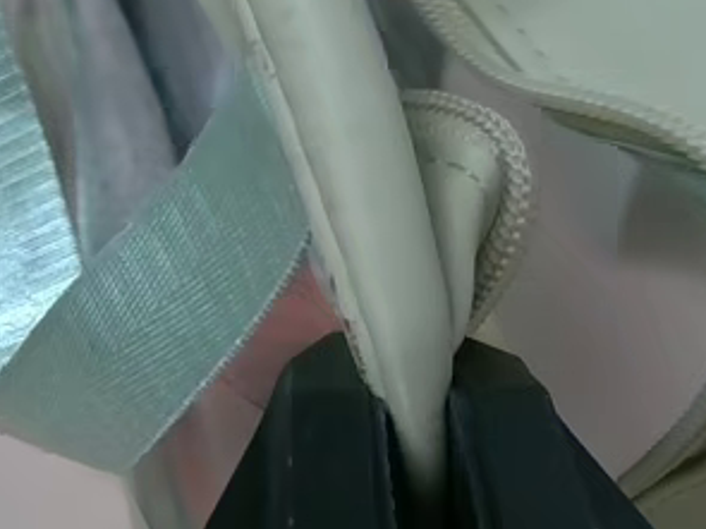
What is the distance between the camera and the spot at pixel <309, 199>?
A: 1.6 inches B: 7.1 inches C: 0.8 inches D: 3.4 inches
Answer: D
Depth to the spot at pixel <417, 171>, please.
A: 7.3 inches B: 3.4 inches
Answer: B
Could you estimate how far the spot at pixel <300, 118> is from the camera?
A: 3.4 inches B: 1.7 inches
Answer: A
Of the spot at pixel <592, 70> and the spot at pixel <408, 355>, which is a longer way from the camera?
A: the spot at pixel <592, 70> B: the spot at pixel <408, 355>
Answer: A
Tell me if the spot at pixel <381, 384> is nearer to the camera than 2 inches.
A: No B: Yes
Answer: A
